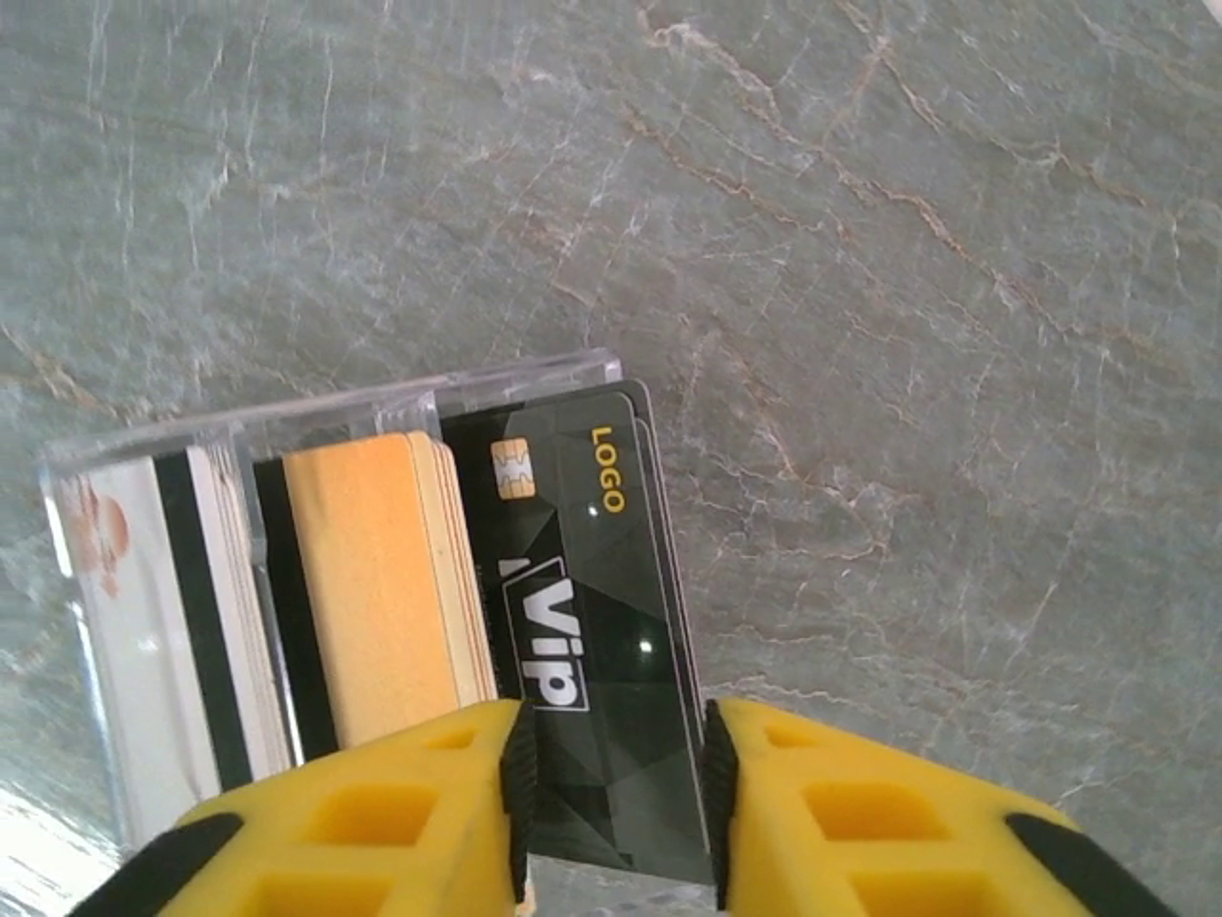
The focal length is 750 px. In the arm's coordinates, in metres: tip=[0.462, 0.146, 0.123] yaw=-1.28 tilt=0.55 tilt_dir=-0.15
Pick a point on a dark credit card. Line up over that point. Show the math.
Dark credit card: at (587, 640)
Where the gripper would land: (559, 653)
Gap right in the picture ≈ 0.005 m
Gap up in the picture ≈ 0.002 m
Picture right, in the arm's axes = (cos(yaw), sin(yaw)) = (cos(-1.28), sin(-1.28)) = (0.287, -0.958)
Picture up, in the arm's axes = (-sin(yaw), cos(yaw)) = (0.958, 0.287)
Move = gap right * picture right + gap up * picture up = 0.005 * (0.287, -0.958) + 0.002 * (0.958, 0.287) = (0.003, -0.004) m
Goal = tip + move = (0.462, 0.146) + (0.003, -0.004) = (0.465, 0.142) m
Distance to move = sqrt(0.003^2 + (-0.004)^2) = 0.005 m
Lined up before the move (within 0.02 m)? 0.005 < 0.02, so yes
